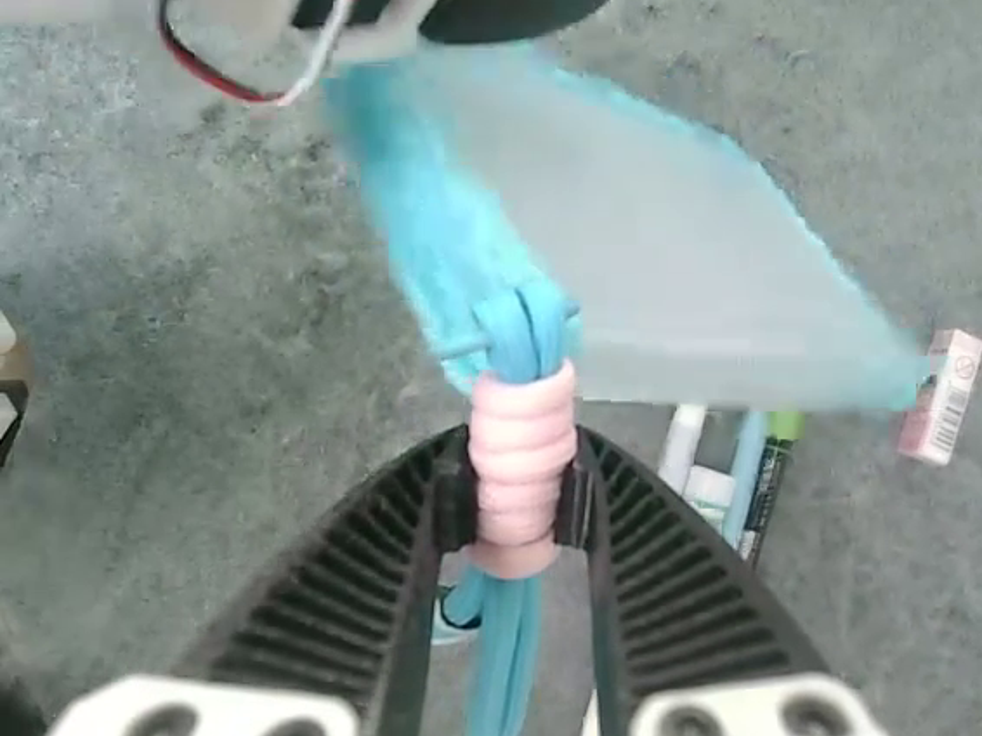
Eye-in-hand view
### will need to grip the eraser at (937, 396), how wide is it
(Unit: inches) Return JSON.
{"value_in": 1.0}

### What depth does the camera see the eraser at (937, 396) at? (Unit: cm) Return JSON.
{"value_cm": 35.8}

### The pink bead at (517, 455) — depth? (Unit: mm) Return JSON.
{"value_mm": 118}

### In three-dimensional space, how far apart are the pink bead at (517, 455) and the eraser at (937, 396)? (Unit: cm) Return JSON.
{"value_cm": 29.8}

